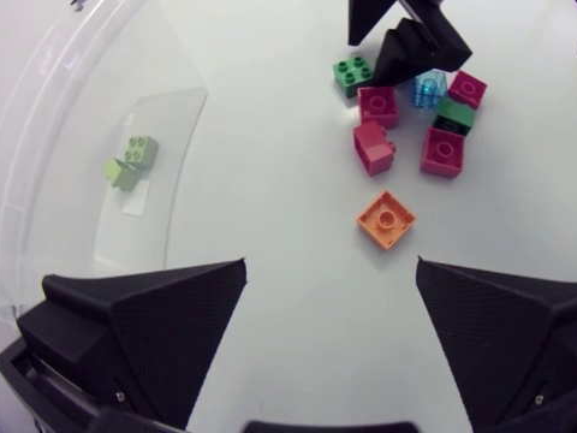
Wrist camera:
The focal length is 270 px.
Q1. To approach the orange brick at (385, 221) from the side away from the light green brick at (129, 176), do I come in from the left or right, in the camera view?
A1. right

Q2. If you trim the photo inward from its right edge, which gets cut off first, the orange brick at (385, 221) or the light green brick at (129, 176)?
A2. the orange brick

